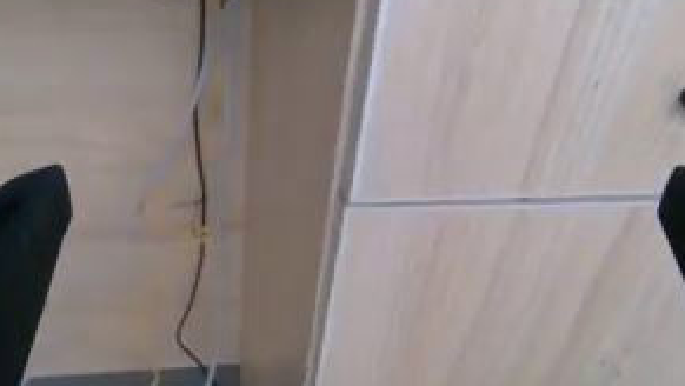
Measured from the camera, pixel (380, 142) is 374 millimeters away.
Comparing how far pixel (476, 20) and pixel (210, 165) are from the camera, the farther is pixel (210, 165).
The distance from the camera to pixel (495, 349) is 504 millimeters.
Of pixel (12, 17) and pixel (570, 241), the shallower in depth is pixel (570, 241).
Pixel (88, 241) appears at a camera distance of 1069 millimeters.
